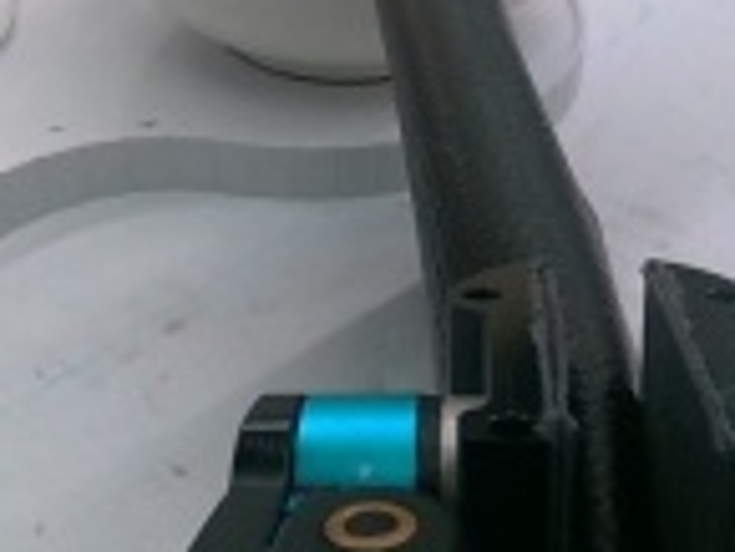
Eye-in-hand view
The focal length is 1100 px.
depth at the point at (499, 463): 8.1 cm.
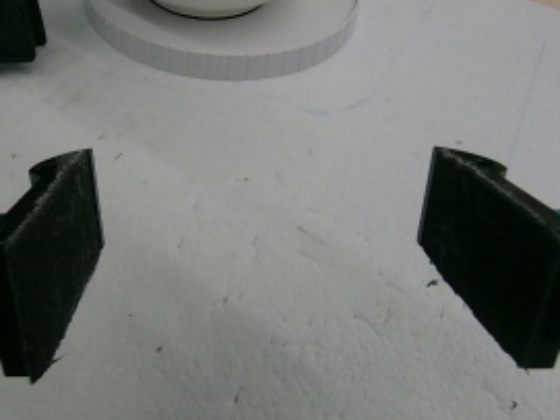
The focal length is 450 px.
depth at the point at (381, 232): 18.4 cm.
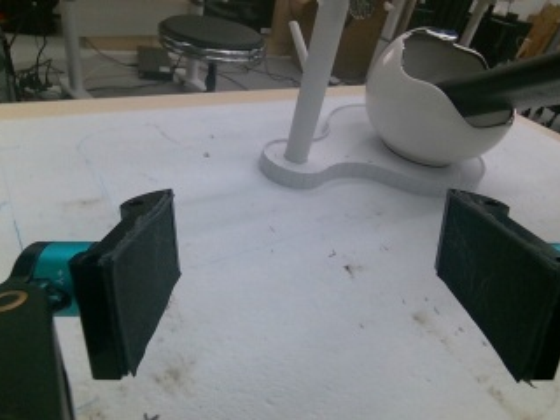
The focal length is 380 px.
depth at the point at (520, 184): 40.6 cm.
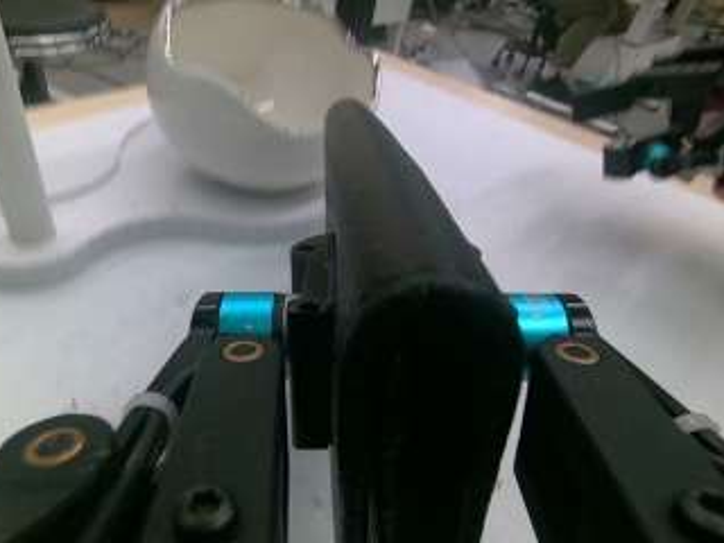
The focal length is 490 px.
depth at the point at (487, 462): 7.4 cm.
